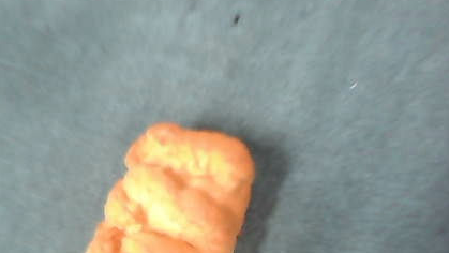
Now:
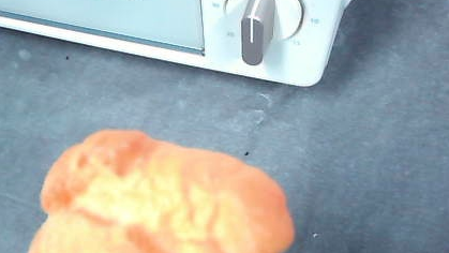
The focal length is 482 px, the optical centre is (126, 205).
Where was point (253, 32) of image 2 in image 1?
out of view
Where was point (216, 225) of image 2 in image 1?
moved
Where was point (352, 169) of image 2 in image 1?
[407, 3]
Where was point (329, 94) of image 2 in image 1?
out of view
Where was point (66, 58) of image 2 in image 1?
out of view
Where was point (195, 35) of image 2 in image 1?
out of view
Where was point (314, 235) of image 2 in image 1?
[352, 87]
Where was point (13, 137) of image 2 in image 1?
out of view
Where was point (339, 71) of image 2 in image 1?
out of view
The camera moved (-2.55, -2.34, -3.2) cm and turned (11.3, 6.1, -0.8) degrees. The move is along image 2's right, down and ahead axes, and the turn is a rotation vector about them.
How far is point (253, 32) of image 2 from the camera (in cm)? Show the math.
Same point in image 1: out of view, so can't triangulate
Depth ≈ 21.9 cm
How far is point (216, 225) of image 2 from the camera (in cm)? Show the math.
Same point in image 1: it moved, so can't triangulate
Depth ≈ 9.0 cm
